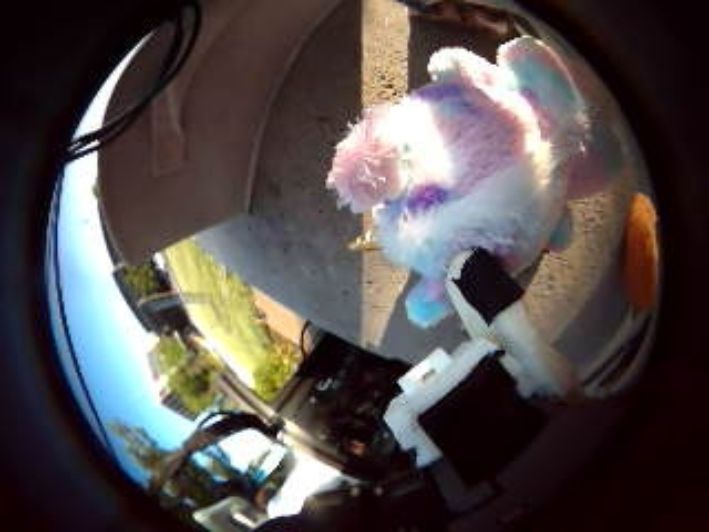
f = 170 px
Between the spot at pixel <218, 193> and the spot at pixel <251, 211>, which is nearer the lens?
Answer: The spot at pixel <218, 193>.
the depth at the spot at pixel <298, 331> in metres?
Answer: It's 1.539 meters away.
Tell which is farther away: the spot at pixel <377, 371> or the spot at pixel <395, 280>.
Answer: Probably the spot at pixel <377, 371>.
